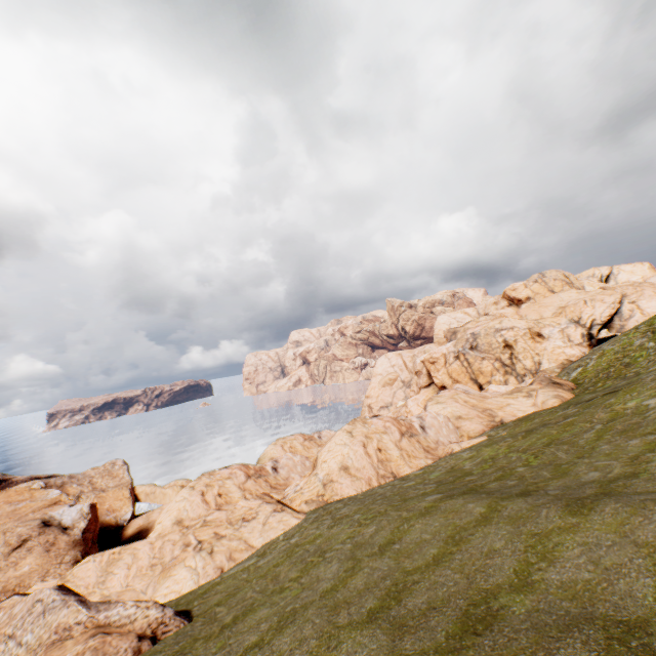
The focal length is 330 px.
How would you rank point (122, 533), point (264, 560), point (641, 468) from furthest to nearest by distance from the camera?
point (122, 533)
point (264, 560)
point (641, 468)

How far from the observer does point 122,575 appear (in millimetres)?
20953

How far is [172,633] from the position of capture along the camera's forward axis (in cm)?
1402

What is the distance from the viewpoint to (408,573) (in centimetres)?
1107

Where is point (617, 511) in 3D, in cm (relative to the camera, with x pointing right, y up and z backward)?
(877, -557, -994)

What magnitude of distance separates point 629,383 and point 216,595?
126 feet

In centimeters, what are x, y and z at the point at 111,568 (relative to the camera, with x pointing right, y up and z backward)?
(-1428, -1584, -2161)

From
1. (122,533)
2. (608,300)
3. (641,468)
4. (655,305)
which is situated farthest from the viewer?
(608,300)

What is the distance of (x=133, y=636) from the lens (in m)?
13.6

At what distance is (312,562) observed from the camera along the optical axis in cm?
1545

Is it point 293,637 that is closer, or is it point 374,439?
point 293,637

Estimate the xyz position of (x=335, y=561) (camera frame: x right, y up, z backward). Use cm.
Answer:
(34, -1028, -1445)

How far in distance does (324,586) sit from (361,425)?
21.1 m

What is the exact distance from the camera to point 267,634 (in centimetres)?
1091

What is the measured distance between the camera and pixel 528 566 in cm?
912

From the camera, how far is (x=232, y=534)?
893 inches

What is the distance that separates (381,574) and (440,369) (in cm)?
6236

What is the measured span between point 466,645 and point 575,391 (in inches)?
1792

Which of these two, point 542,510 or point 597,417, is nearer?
point 542,510

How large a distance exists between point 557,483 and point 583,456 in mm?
4221

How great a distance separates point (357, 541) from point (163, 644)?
8.76 m

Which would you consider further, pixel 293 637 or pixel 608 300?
pixel 608 300

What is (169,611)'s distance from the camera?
14898 mm
